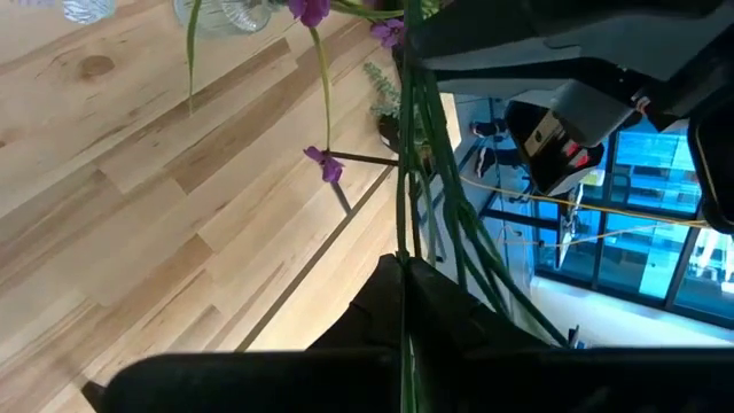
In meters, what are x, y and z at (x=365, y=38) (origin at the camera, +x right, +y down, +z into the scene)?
(-0.015, -0.281, 0.618)

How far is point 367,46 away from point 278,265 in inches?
15.27

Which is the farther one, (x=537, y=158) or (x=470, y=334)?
(x=537, y=158)

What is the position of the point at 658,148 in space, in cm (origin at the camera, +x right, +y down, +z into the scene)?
(253.5, -52.3, 328.1)

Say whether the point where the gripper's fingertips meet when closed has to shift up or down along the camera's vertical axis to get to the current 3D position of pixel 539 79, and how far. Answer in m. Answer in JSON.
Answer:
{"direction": "up", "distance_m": 0.061}

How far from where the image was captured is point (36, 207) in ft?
1.065

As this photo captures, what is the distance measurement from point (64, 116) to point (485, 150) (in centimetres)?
313.6

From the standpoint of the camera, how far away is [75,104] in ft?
1.090

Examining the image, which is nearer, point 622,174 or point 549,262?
point 622,174

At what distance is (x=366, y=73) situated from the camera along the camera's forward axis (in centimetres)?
63.5

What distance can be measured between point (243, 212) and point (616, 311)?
181.55 inches

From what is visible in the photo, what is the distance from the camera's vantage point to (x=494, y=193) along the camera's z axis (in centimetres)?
354.4

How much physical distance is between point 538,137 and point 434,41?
0.109 metres

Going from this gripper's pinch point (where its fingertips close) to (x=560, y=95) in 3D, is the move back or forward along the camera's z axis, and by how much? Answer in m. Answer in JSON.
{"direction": "forward", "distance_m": 0.027}

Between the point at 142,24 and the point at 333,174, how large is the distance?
27.5 centimetres

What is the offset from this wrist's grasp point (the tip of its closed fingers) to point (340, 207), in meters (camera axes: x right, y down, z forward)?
(-0.071, -0.019, 0.543)

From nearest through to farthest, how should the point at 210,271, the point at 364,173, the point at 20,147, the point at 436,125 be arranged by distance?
the point at 436,125, the point at 20,147, the point at 210,271, the point at 364,173

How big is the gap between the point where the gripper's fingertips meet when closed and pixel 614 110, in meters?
0.094

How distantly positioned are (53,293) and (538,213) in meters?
3.710

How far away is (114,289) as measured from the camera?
0.387 meters

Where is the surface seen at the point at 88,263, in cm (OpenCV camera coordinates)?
(-28.3, 5.5, 36.4)

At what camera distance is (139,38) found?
1.190 ft

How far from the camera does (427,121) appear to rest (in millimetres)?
98

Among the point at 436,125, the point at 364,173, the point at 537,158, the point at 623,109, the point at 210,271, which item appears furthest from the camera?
the point at 364,173

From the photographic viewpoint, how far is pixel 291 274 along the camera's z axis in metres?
0.589

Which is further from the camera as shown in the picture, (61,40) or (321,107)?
(321,107)

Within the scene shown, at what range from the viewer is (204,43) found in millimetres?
413
